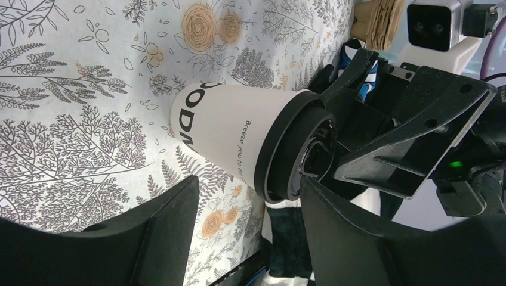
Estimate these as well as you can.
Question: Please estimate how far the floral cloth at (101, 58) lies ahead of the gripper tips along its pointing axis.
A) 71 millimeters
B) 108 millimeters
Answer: A)

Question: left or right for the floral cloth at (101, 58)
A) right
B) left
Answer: B)

